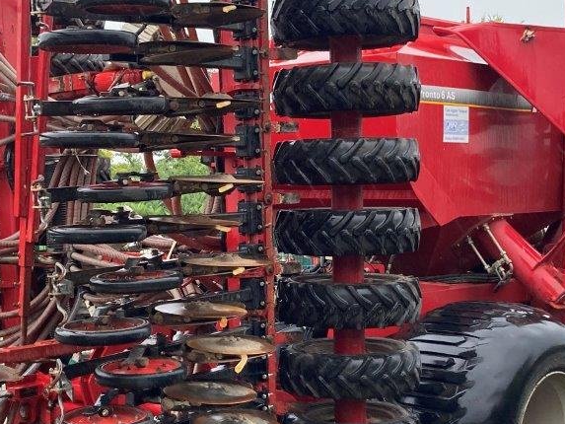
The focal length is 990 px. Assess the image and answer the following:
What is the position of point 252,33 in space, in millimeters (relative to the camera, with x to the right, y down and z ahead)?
(-118, -712, 4011)

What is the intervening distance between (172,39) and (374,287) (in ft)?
4.51

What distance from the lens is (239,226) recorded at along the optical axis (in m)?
3.97

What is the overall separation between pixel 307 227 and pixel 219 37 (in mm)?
1059

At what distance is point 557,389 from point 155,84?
2527 millimetres

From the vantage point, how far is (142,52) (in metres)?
3.86

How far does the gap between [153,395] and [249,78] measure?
135 centimetres

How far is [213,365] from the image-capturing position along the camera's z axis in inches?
166

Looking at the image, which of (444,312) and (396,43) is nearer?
(396,43)

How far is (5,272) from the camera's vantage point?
474 centimetres

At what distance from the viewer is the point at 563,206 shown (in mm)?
5950

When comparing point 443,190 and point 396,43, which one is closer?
point 396,43

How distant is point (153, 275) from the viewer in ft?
11.9

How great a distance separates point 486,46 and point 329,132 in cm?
96

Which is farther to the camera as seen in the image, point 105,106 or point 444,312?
point 444,312

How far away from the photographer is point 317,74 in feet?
12.6

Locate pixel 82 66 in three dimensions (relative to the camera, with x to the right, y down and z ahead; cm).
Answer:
(-107, -77, 534)

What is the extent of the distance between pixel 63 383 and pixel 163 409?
15.7 inches

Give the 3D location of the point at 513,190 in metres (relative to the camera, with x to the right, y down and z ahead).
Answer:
(1.28, -0.12, 5.55)

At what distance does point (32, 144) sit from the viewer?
4.20 meters

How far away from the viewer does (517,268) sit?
5365 mm
